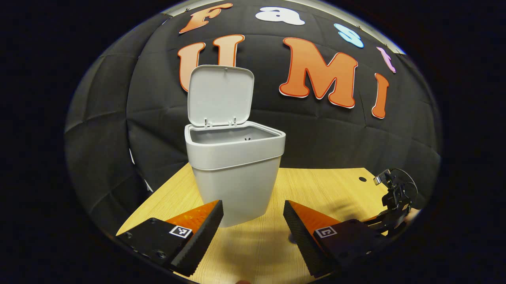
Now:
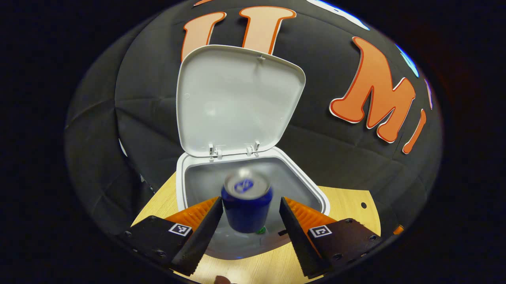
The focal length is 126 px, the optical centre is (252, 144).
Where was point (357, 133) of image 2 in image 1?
[313, 105]
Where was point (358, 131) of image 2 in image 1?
[313, 104]
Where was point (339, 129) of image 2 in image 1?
[298, 105]
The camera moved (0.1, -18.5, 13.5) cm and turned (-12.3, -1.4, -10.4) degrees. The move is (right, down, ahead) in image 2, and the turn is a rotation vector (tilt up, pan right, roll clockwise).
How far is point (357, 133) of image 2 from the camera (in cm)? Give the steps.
Match in image 1: (313, 105)
Lens distortion: too large to triangulate
Depth by eye: about 25.9 cm
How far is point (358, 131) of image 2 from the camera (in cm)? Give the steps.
Match in image 1: (313, 104)
Lens distortion: too large to triangulate
Depth by eye: about 25.5 cm
